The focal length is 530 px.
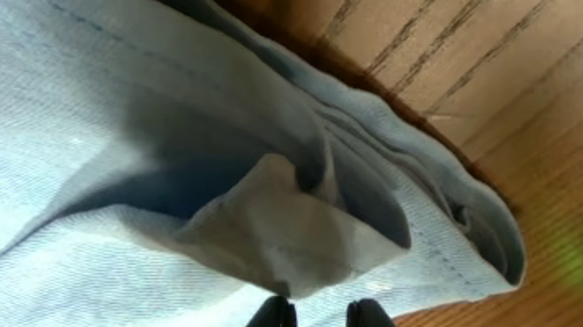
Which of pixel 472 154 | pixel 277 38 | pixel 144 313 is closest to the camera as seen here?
pixel 277 38

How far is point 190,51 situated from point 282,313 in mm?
47

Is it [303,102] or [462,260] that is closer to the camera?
[303,102]

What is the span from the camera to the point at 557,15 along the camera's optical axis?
9.3 cm

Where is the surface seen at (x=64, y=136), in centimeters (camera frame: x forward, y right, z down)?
(10.7, -4.5, -0.5)

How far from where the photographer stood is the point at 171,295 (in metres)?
0.149

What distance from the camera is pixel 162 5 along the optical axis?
0.086m

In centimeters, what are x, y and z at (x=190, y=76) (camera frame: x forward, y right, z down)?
(9.6, -1.8, -1.6)

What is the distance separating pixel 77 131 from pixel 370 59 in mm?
59

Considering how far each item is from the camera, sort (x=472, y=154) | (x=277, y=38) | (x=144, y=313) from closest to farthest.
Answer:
(x=277, y=38)
(x=472, y=154)
(x=144, y=313)

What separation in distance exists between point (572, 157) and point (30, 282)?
142 millimetres

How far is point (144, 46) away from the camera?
0.299ft

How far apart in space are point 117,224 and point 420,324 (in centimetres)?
11.0

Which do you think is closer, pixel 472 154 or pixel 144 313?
pixel 472 154

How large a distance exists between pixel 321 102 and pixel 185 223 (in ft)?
0.130

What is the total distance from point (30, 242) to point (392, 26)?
0.102 meters

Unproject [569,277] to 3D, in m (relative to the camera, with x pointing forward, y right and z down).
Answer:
(0.159, 0.085, 0.035)

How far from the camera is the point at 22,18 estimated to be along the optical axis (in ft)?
0.284

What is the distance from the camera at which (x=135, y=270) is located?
0.469 ft

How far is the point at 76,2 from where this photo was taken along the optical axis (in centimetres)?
8.5

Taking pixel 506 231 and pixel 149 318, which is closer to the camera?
pixel 506 231

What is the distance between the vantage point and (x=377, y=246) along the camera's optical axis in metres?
0.119

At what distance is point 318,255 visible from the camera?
11.8 cm
